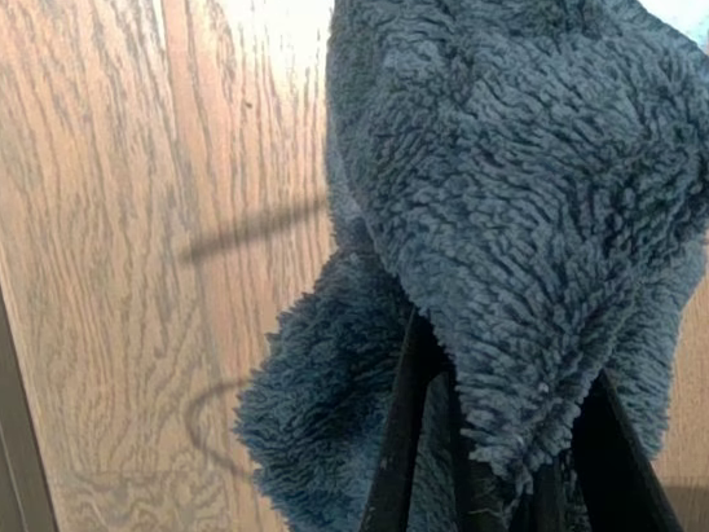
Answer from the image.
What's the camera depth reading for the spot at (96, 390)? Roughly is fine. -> 21 inches
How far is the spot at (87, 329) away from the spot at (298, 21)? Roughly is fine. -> 9 inches
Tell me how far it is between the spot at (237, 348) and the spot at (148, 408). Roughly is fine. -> 3 inches
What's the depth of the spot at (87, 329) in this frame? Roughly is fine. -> 21 inches
